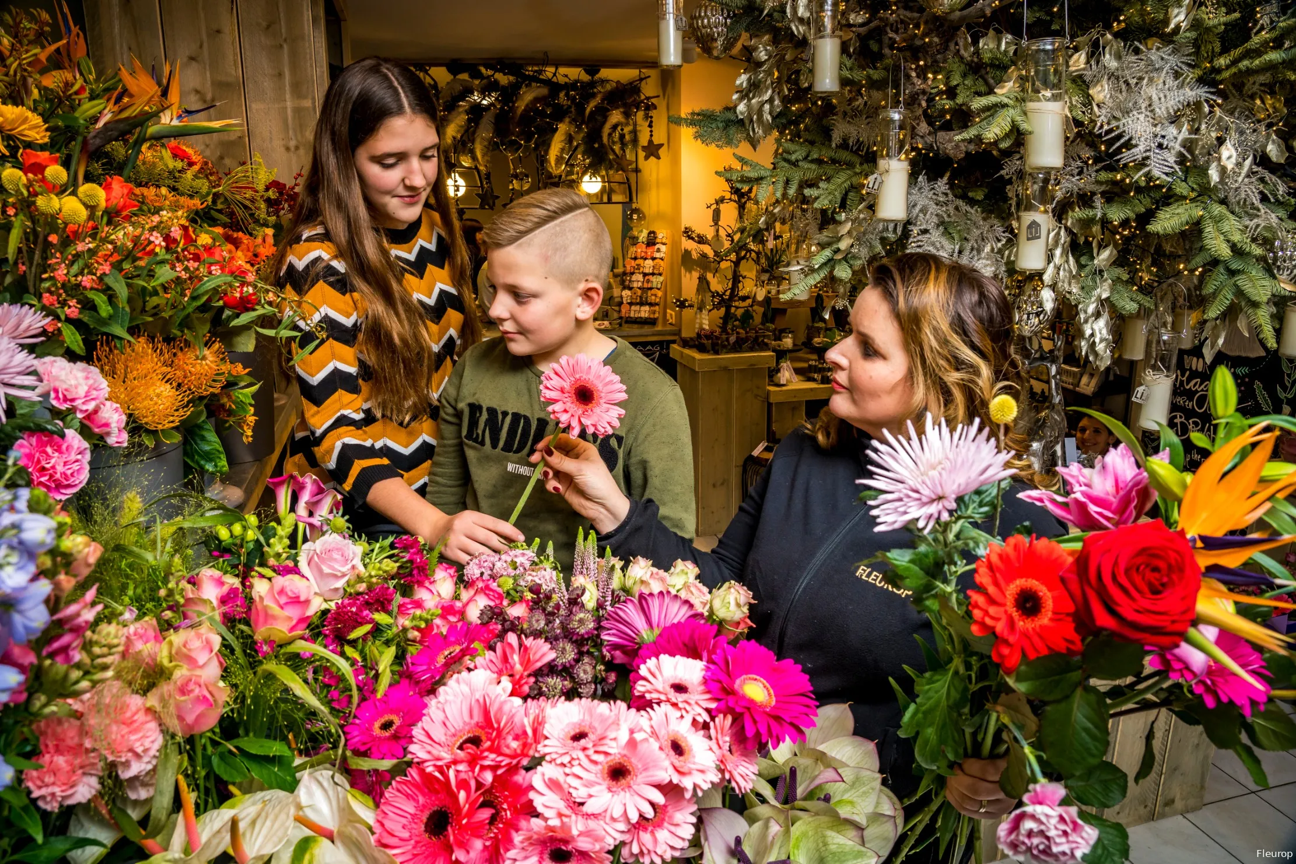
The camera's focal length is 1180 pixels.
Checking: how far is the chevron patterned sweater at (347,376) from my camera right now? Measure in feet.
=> 5
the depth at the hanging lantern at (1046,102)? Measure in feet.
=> 6
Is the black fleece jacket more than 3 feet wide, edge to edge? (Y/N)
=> N
